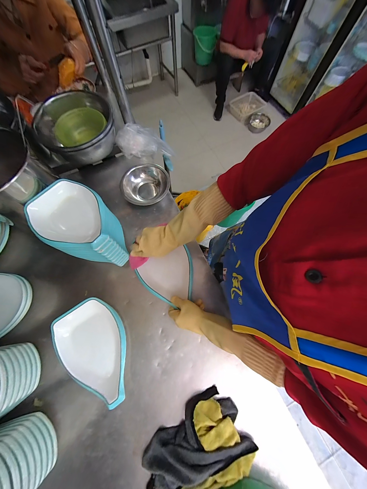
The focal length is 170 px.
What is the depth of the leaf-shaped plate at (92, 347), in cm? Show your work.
Opposite edges: (108, 304), (109, 409)
Physical size: about 28.0 cm
Apparent size = sqrt((109 - 108)^2 + (409 - 304)^2) = 105 px
Distance from the camera = focal length * physical size / apparent size = 170 * 28.0 / 105 = 45.3 cm
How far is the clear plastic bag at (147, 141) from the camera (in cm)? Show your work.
Opposite edges: (116, 143), (165, 141)
Physical size: about 21.2 cm
Apparent size = sqrt((165 - 116)^2 + (143 - 141)^2) = 49 px
Distance from the camera = focal length * physical size / apparent size = 170 * 21.2 / 49 = 73.6 cm
